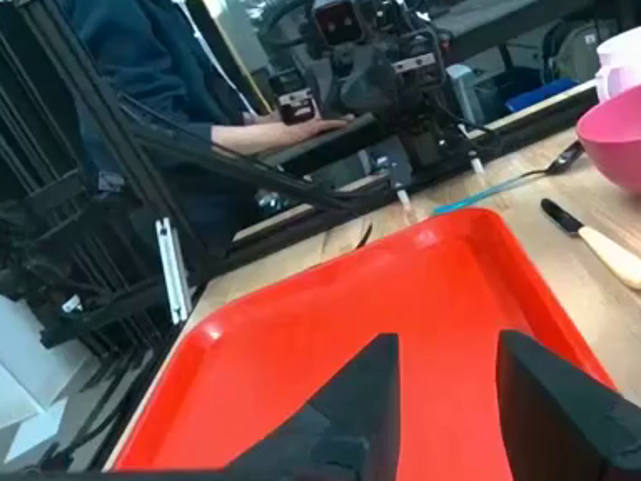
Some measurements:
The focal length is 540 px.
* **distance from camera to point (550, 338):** 33.8 centimeters.
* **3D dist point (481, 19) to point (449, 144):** 46.8 centimeters.
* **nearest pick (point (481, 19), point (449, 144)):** Point (449, 144).
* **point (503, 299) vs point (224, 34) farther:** Point (224, 34).
